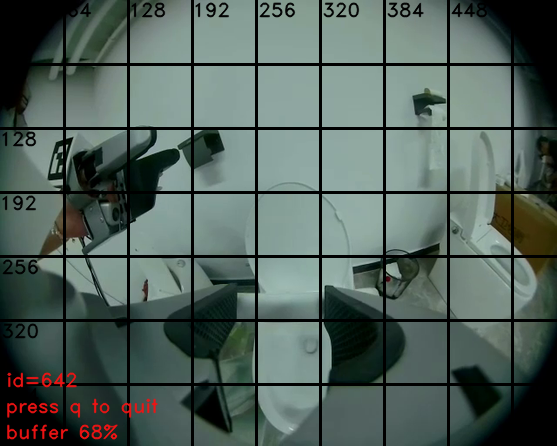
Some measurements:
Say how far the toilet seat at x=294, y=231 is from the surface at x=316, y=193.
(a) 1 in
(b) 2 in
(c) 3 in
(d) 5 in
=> d
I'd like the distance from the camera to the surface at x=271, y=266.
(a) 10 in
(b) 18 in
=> b
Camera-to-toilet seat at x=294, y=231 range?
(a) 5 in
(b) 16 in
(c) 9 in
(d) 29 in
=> b
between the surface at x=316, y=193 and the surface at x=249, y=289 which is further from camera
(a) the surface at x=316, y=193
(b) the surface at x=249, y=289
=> b
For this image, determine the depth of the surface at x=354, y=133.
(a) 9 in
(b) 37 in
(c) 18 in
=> c
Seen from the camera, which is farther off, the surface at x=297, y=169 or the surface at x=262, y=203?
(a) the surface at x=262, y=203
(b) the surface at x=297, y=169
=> b
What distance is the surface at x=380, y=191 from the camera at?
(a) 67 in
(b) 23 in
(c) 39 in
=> b
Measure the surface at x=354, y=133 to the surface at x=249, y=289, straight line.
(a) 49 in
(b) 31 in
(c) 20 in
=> a
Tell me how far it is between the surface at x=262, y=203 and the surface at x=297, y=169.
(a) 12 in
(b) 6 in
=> a
